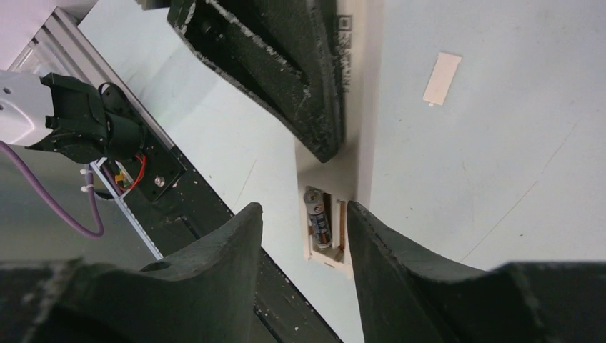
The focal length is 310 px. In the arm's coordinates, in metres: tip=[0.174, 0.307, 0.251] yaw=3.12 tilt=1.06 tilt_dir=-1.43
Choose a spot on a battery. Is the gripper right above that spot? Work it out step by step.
Battery: at (312, 198)
Going straight down, the gripper lands at: (309, 208)
Gap right in the image ≈ 0.001 m
Gap up in the image ≈ 0.005 m
Image right, in the arm's axes = (cos(yaw), sin(yaw)) = (cos(3.12), sin(3.12)) = (-1.000, 0.022)
Image up, in the arm's axes = (-sin(yaw), cos(yaw)) = (-0.022, -1.000)
Move = gap right * image right + gap up * image up = 0.001 * (-1.000, 0.022) + 0.005 * (-0.022, -1.000) = (-0.001, -0.005) m
New position = tip + move = (0.174, 0.307) + (-0.001, -0.005) = (0.173, 0.302) m
Distance to move = sqrt((-0.001)^2 + (-0.005)^2) = 0.005 m
Lined up (within 0.02 m)? 0.005 < 0.02, so yes
